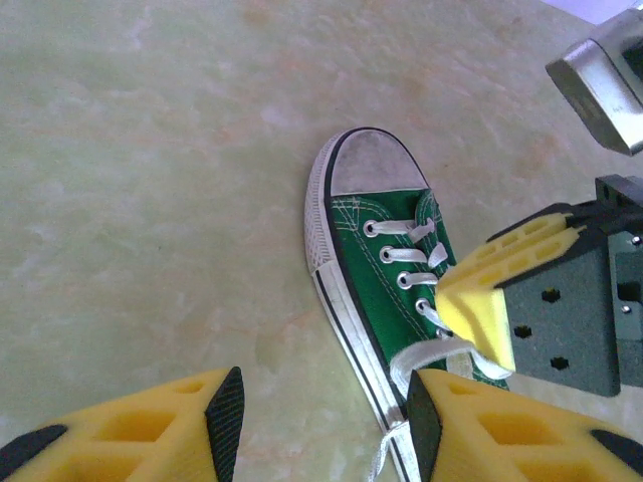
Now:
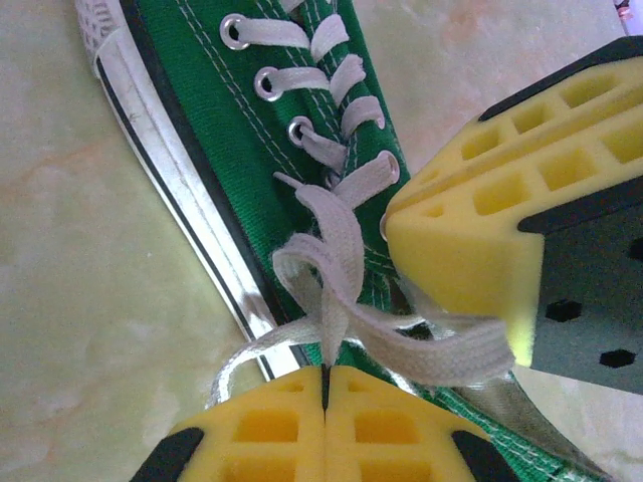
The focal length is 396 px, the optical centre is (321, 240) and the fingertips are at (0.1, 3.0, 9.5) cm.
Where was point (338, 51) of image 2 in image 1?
[443, 265]
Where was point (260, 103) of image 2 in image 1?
[399, 290]
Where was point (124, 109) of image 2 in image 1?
[328, 297]
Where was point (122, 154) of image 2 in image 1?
[321, 316]
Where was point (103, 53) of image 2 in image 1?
[322, 270]
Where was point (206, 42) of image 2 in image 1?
[372, 261]
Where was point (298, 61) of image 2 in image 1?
[420, 269]
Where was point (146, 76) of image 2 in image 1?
[343, 283]
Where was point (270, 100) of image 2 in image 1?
[405, 289]
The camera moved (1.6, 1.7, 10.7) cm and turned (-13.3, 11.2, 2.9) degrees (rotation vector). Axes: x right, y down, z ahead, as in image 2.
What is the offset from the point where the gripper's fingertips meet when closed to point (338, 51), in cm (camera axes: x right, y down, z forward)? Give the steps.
Same point in image 1: (443, 265)
Lens distortion: small
With the camera's turn undone = (443, 265) rotated by (13.3, -11.2, -2.9) degrees = (362, 169)
Disparity in y = 169 - 51 = 118 px
Pixels from centre = 169 - 240 = -71 px
Depth = (focal length × move down - pixels from centre × move ahead) / disparity = (396 × 1.7 - (-71) × 10.7) / 118 = (673.2 - (-759.7)) / 118 = 1432.9 / 118 = 12.1 cm
Right of the camera = (x - centre x) × depth / focal length = (338 - 321) × 12.1 / 396 = 0.5 cm
Down from the camera = (y - centre y) × depth / focal length = (51 - 240) × 12.1 / 396 = -5.8 cm
Offset = (right, down, depth) - fingertips = (0.5, -5.8, 12.1) - (0.1, 3.0, 9.5) = (0.4, -8.8, 2.6) cm
Is that point where the fingertips would close? no
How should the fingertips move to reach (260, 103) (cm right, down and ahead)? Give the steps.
Same point in image 1: (399, 290)
Lens distortion: small
With the camera's turn undone = (399, 290) rotated by (13.3, -11.2, -2.9) degrees = (320, 195)
Disparity in y = 195 - 103 = 92 px
Pixels from centre = 195 - 240 = -45 px
Depth = (focal length × move down - pixels from centre × move ahead) / disparity = (396 × 1.7 - (-45) × 10.7) / 92 = (673.2 - (-481.5)) / 92 = 1154.7 / 92 = 12.6 cm
Right of the camera = (x - centre x) × depth / focal length = (260 - 321) × 12.6 / 396 = -1.9 cm
Down from the camera = (y - centre y) × depth / focal length = (103 - 240) × 12.6 / 396 = -4.4 cm
Offset = (right, down, depth) - fingertips = (-1.9, -4.4, 12.6) - (0.1, 3.0, 9.5) = (-2.0, -7.4, 3.1) cm
Is that point where the fingertips would close? no
